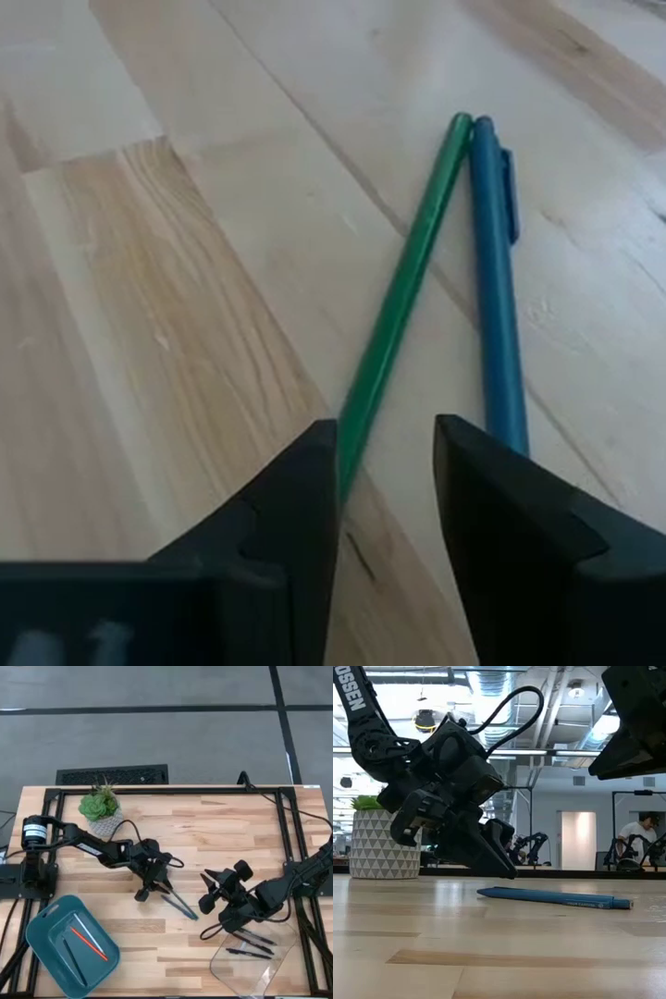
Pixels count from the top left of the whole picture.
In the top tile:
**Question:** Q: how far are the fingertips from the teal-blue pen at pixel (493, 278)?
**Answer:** 6.8 cm

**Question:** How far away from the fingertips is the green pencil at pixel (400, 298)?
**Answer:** 5.3 cm

